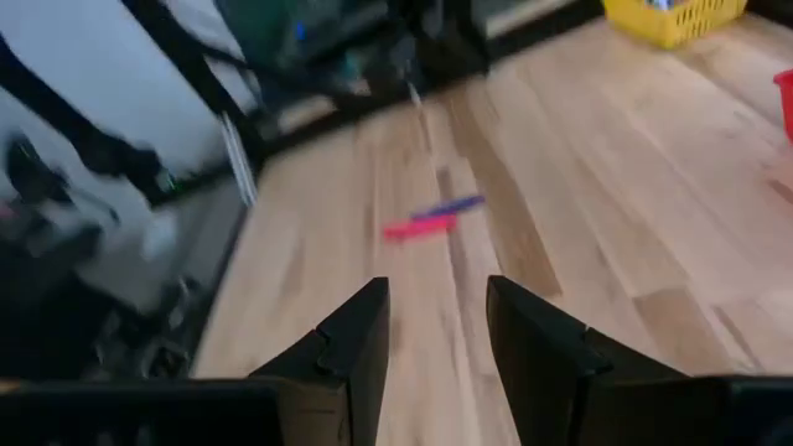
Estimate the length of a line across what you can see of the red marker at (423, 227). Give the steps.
True size ~ 8.7 cm
Edge pixels: (384, 233), (456, 222)
Size in pixels = sqrt((456 - 384)**2 + (233 - 222)**2) = 73 px
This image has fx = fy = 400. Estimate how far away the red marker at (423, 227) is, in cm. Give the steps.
Distance from the camera = focal length * true size / size in pixels = 400 * 8.7 / 73 = 47.7 cm
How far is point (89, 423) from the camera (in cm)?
3.7
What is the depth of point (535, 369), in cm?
7.5
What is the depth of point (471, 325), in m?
0.345
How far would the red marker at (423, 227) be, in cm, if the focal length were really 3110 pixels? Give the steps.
Distance from the camera = focal length * true size / size in pixels = 3110 * 8.7 / 73 = 370.6 cm
